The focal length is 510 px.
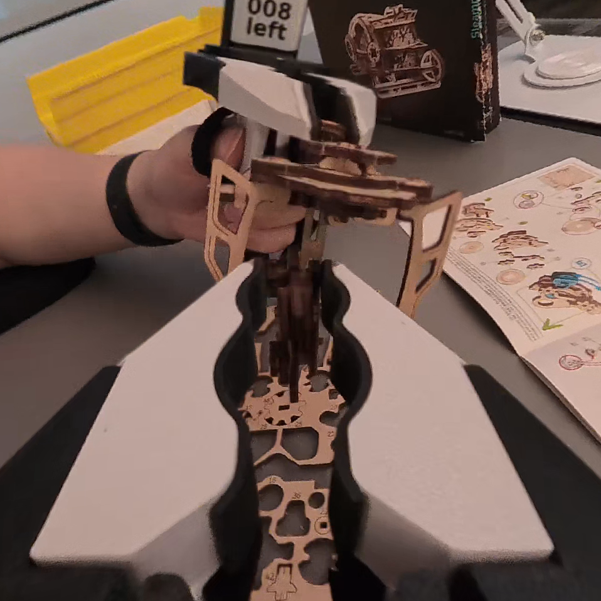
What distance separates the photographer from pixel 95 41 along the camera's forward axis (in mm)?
2658

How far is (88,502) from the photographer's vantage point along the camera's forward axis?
7.0 centimetres

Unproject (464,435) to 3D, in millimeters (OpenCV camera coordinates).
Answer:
(26, 22, 80)

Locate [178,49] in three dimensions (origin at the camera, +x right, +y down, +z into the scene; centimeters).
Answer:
(-14.1, -29.1, 59.4)

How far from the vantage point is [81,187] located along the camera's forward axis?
1.201 ft

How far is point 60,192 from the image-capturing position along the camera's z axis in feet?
1.230

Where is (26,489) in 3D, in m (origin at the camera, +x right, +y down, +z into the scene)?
(-0.039, 0.027, 0.072)

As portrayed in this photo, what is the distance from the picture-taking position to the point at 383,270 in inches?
13.24

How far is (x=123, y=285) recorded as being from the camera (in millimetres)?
413

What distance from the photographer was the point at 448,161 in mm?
423

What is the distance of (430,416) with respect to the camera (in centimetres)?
8.4

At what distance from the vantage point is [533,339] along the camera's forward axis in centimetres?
25.5
